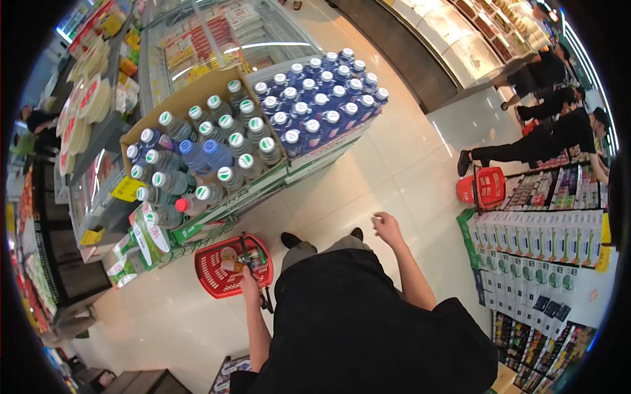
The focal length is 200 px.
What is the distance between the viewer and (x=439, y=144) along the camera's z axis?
1535 mm

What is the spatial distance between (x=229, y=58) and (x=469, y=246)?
7.731 feet

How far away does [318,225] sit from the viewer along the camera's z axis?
1426 mm

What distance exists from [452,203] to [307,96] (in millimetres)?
1631

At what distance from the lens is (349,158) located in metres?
1.49

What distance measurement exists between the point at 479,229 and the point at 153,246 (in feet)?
7.17

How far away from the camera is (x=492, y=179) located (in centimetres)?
133.4

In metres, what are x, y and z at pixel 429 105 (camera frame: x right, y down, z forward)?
(0.986, -0.813, 1.389)

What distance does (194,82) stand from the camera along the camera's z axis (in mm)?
384

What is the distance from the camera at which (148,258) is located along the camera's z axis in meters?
0.68

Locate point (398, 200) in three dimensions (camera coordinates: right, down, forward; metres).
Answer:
(0.651, -0.001, 1.475)

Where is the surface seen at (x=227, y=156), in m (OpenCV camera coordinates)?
(-0.245, -0.124, 0.518)

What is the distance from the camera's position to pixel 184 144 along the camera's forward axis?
15.63 inches

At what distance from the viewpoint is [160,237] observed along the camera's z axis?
68.8cm

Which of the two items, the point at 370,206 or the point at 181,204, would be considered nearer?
the point at 181,204

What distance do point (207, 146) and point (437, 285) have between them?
1998 millimetres

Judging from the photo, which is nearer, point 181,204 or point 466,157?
point 181,204

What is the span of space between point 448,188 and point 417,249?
63.2 cm

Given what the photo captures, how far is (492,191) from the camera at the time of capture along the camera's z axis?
135.8 centimetres

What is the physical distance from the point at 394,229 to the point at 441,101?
136.6 centimetres

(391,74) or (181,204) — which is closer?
(181,204)
